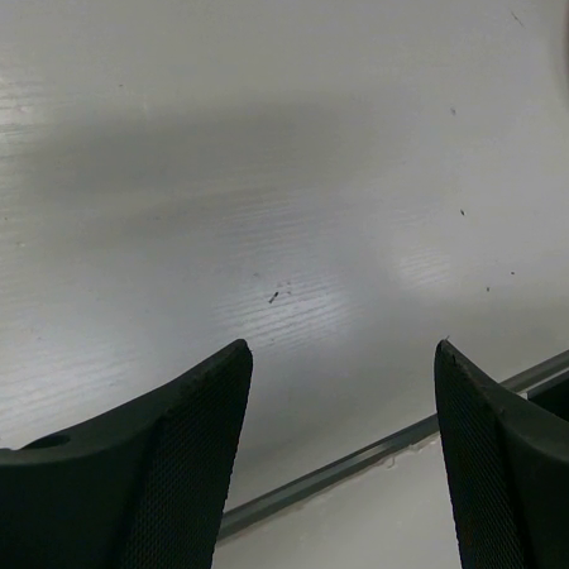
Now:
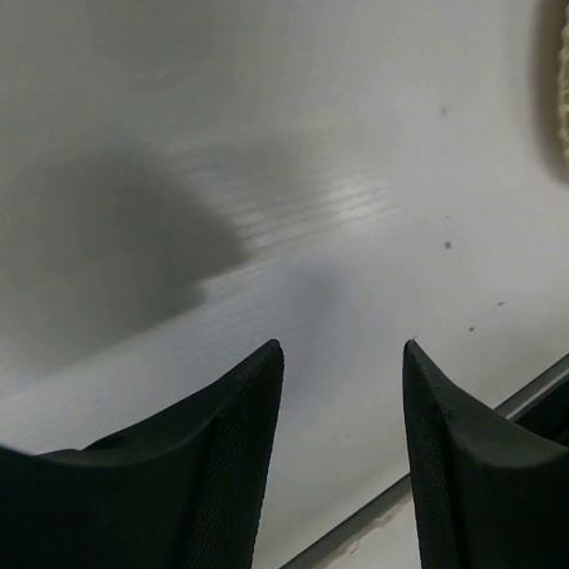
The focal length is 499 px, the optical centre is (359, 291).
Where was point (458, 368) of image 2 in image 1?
[478, 324]
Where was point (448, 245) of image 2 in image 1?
[462, 213]
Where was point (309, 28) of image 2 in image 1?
[358, 52]
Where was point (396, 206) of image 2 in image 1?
[419, 176]
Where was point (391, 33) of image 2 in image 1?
[411, 58]
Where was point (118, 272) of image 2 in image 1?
[239, 188]
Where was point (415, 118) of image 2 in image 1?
[430, 115]
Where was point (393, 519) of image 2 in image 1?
[426, 451]
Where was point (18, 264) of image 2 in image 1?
[188, 172]
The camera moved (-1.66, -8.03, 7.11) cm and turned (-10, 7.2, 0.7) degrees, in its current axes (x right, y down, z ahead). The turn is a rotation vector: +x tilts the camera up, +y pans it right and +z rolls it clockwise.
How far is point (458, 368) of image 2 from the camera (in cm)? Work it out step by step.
Match in image 1: (478, 324)
Lens distortion: small
Without the rotation = (478, 324) rotated by (10, -7.2, -0.7) degrees = (413, 236)
Disparity in y = 236 - 368 = -132 px
Pixels from centre = 236 - 291 = -55 px
Depth = (focal length · move down - pixels from centre · move ahead) / disparity = (499 · (-8.03) - (-55) · 7.11) / (-132) = (-4006.97 - (-391.05)) / (-132) = -3615.92 / (-132) = 27.4 cm
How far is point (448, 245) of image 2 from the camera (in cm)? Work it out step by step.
Match in image 1: (462, 213)
Lens distortion: small
Without the rotation = (462, 213) rotated by (10, -7.2, -0.7) degrees = (399, 122)
Disparity in y = 122 - 245 = -123 px
Pixels from centre = 122 - 291 = -169 px
Depth = (focal length · move down - pixels from centre · move ahead) / disparity = (499 · (-8.03) - (-169) · 7.11) / (-123) = (-4006.97 - (-1201.59)) / (-123) = -2805.38 / (-123) = 22.8 cm
